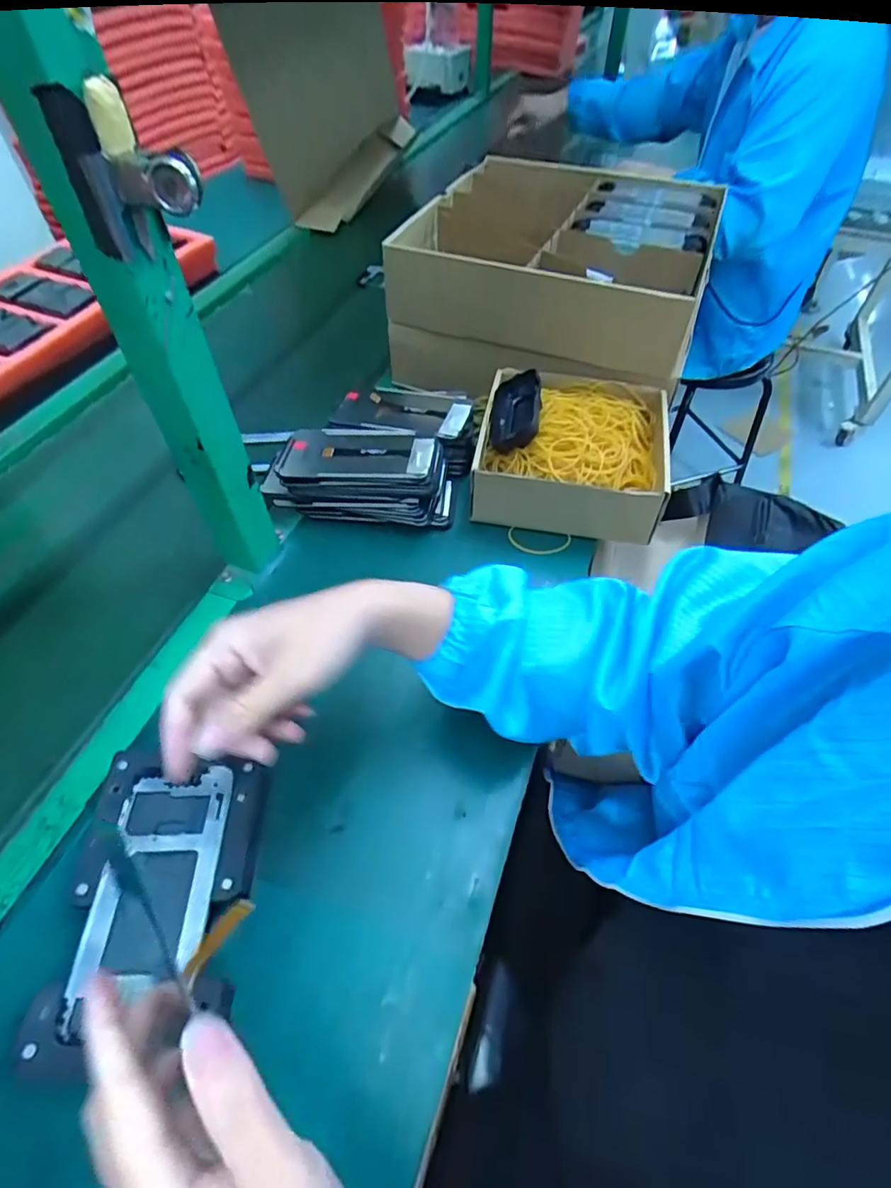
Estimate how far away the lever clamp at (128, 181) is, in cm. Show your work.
Edge pixels: (55, 84), (127, 262)
Real span ≈ 10.2 cm
Span in pixels = √((127 - 55)² + (262 - 84)²) = 192 px
Focal length ≈ 550 px
Depth = focal length × real span / span in pixels = 550 × 10.2 / 192 = 29.2 cm
